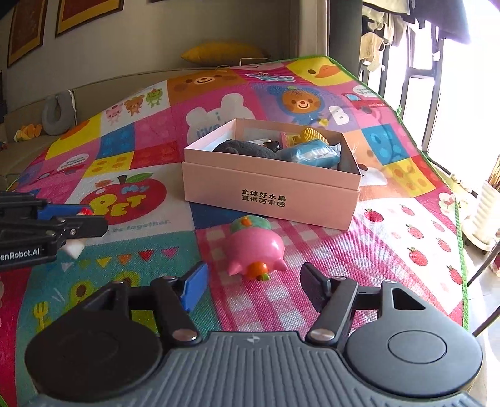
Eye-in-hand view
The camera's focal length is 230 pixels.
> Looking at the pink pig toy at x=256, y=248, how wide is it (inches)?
2 in
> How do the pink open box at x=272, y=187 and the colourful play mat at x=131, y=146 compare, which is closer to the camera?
The pink open box
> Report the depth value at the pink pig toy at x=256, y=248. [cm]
18 cm
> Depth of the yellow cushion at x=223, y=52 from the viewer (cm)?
93 cm
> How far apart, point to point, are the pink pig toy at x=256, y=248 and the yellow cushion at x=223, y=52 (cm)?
110 cm
